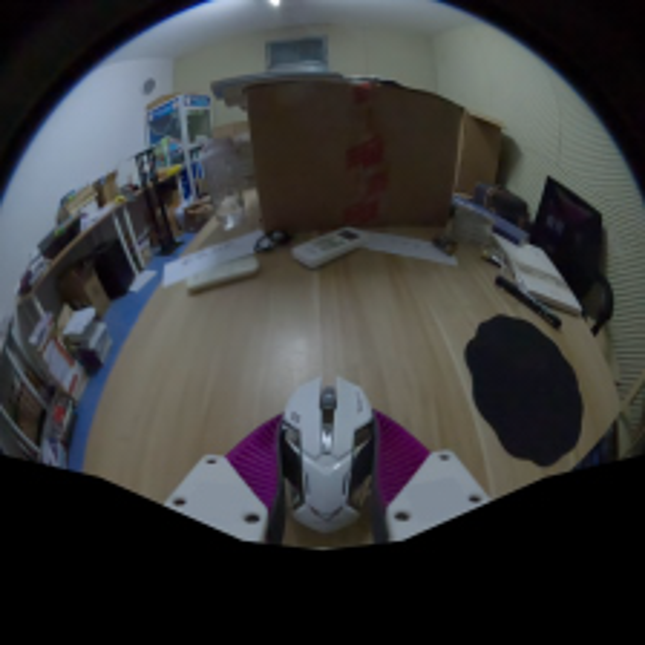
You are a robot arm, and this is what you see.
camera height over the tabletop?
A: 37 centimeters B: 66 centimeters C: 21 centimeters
C
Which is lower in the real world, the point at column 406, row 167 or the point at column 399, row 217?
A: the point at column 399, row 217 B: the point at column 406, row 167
A
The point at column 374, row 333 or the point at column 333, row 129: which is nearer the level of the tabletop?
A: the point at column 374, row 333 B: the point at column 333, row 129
A
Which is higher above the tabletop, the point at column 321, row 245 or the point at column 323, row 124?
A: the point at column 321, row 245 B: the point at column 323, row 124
B
